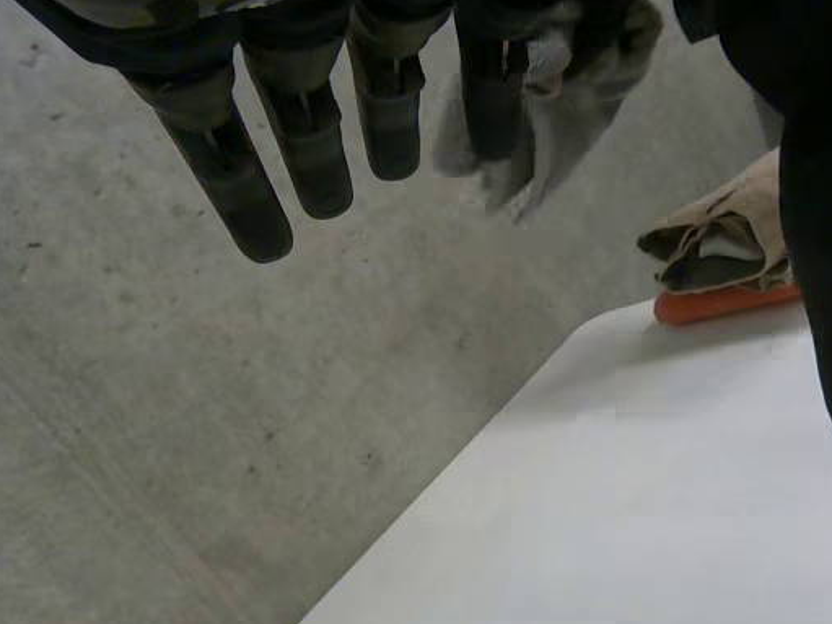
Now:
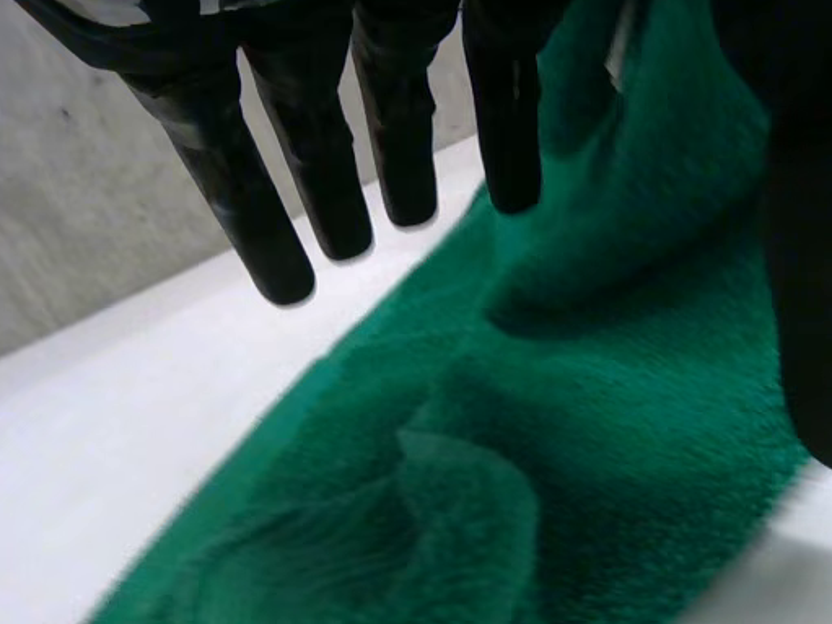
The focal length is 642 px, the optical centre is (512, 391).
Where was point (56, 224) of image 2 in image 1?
[257, 560]
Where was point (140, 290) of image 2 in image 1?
[324, 593]
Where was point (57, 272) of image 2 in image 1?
[264, 600]
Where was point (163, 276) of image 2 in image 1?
[338, 574]
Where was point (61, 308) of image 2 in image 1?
out of view
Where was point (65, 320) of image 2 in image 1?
out of view
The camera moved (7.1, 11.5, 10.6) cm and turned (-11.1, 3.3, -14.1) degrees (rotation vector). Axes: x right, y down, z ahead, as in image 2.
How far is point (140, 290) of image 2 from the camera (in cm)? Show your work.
Match in image 1: (324, 593)
Lens distortion: small
Without the rotation = (324, 593) rotated by (11.1, -3.3, 14.1) degrees = (262, 412)
Shift in x = 262 - 140 = 122 px
Pixels from centre = 262 - 512 = -250 px
Depth = (focal length × move right - pixels from centre × move ahead) / shift = (642 × 7.1 - (-250) × 10.6) / 122 = (4558.2 - (-2650)) / 122 = 7208.2 / 122 = 59.1 cm
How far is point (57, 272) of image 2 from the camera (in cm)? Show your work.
Match in image 1: (264, 600)
Lens distortion: small
Without the rotation = (264, 600) rotated by (11.1, -3.3, 14.1) degrees = (202, 404)
Shift in x = 202 - 57 = 145 px
Pixels from centre = 202 - 512 = -310 px
Depth = (focal length × move right - pixels from centre × move ahead) / shift = (642 × 7.1 - (-310) × 10.6) / 145 = (4558.2 - (-3286)) / 145 = 7844.2 / 145 = 54.1 cm
